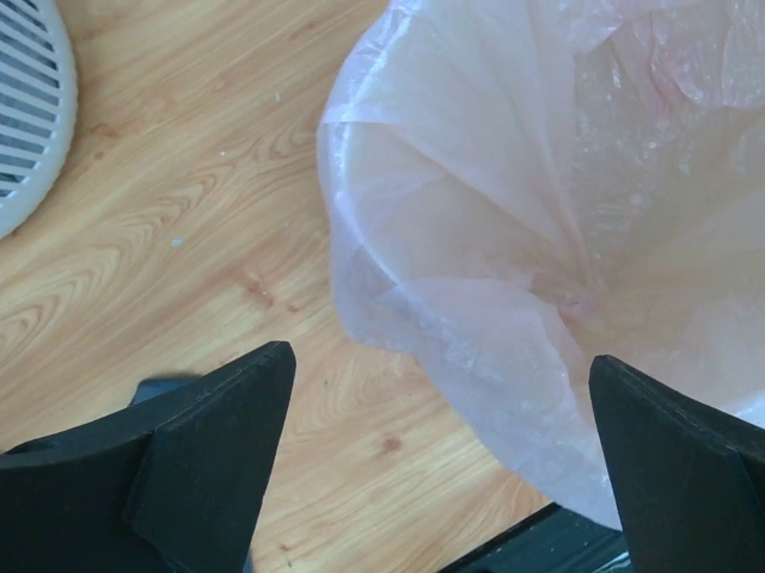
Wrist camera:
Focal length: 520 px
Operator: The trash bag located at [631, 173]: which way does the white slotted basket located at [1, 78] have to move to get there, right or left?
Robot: Right
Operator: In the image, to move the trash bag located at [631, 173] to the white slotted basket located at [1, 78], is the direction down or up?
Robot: Up
